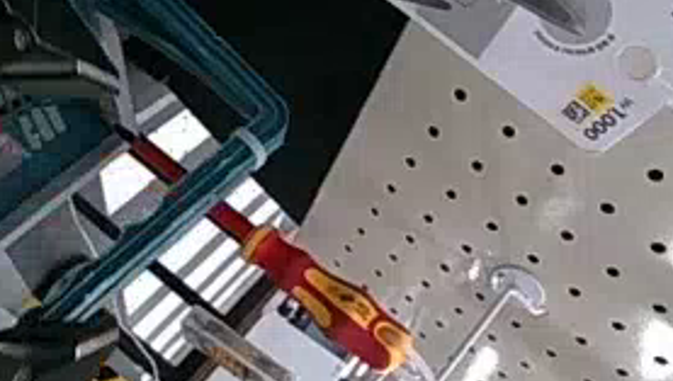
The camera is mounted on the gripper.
Operator: Find a screwdriver and give the pixel.
Robot: 334,306
Operator: Check whether pixel 640,197 lies at a greater depth than pixel 586,95. True or false?
Robot: true
